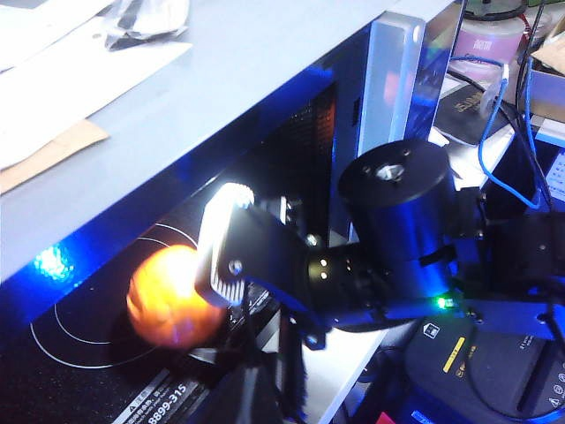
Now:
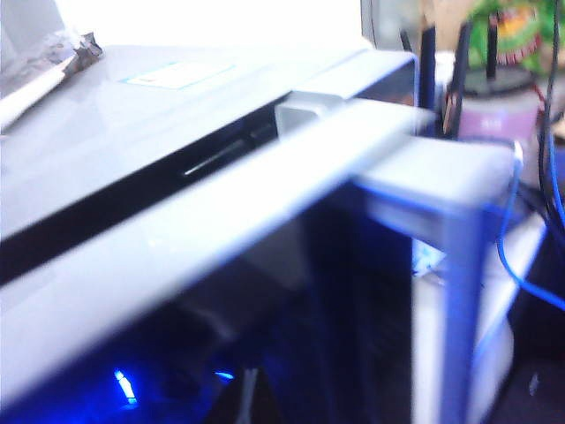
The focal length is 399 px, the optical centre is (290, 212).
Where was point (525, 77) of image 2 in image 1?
[516, 4]
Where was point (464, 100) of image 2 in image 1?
[462, 19]
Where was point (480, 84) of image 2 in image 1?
[477, 6]
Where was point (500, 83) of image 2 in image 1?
[494, 7]
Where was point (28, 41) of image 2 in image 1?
out of view
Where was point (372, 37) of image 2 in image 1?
out of view
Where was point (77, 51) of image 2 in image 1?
out of view
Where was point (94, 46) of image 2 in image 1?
out of view
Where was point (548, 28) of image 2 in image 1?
out of view
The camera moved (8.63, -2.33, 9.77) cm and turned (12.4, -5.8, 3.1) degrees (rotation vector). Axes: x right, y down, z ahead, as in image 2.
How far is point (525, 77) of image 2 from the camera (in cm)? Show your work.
Match in image 1: (516, 4)
Lens distortion: small
Without the rotation = (516, 4) rotated by (-12.4, 5.8, -3.1) degrees = (540, 83)
Disparity in x = 540 - 525 = 15 px
Pixels from centre = 540 - 290 = 250 px
Depth = (focal length * move right - pixels from centre * move ahead) / disparity = (399 * 8.63 - 250 * 9.77) / 15 = (3443.37 - 2442.5) / 15 = 1000.87 / 15 = 66.7 cm
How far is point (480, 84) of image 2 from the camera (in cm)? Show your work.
Match in image 1: (477, 6)
Lens distortion: small
Without the rotation = (477, 6) rotated by (-12.4, 5.8, -3.1) degrees = (501, 88)
Disparity in x = 501 - 480 = 21 px
Pixels from centre = 501 - 290 = 211 px
Depth = (focal length * move right - pixels from centre * move ahead) / disparity = (399 * 8.63 - 211 * 9.77) / 21 = (3443.37 - 2061.47) / 21 = 1381.9 / 21 = 65.8 cm
